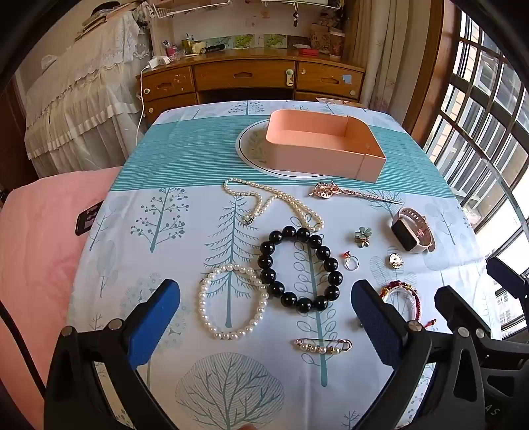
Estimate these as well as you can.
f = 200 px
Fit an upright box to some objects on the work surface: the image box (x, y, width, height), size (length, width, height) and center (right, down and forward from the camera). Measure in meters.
- green flower brooch: [354, 227, 18, 21]; [0.025, 0.019, 0.015]; [0.116, 0.022, 0.220] m

